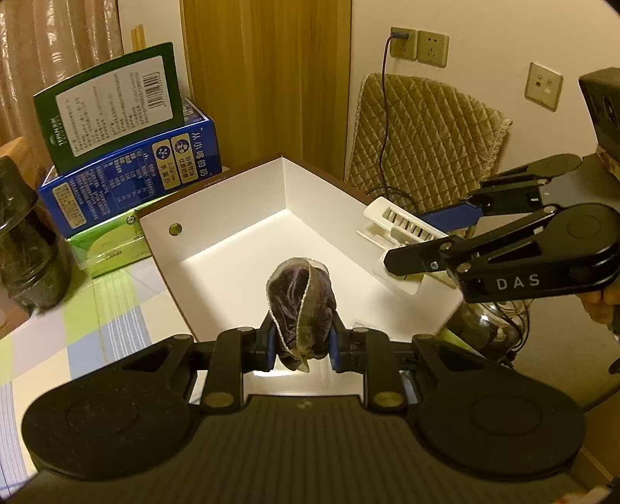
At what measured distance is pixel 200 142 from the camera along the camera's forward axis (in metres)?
0.378

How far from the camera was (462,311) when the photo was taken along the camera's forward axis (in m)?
0.574

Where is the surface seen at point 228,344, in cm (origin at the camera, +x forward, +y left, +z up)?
(8.9, 2.5, -3.2)

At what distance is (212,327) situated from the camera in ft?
1.134

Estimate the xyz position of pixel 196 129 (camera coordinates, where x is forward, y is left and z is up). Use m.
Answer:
(0.363, 0.151, 0.165)

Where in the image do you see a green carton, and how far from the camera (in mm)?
(108,104), 275 mm

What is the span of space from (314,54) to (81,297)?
78.2 centimetres

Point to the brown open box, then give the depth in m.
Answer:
[240,202], 0.444 m

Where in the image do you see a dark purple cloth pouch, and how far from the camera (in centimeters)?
(301,302), 12.5 centimeters

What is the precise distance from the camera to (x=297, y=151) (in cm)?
82.2

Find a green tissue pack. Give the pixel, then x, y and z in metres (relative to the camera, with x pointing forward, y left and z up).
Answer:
[108,240], at (0.375, 0.304, 0.010)

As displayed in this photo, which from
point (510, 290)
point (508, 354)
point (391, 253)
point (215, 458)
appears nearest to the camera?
point (215, 458)

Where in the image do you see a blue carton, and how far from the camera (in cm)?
[128, 178], 34.7 cm

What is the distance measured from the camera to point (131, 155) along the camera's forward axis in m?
0.331

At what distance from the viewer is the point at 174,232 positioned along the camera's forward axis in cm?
39.2

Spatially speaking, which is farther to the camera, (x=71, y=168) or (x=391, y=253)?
(x=71, y=168)

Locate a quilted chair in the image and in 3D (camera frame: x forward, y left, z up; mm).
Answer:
(422, 139), at (659, -303, 275)

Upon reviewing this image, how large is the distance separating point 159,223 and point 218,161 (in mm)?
129

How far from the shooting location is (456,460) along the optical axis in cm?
3.8

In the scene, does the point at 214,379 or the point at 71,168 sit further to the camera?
the point at 71,168

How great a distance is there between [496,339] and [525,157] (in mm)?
432

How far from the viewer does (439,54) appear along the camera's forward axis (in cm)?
54.7

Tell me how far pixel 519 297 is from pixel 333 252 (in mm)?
346
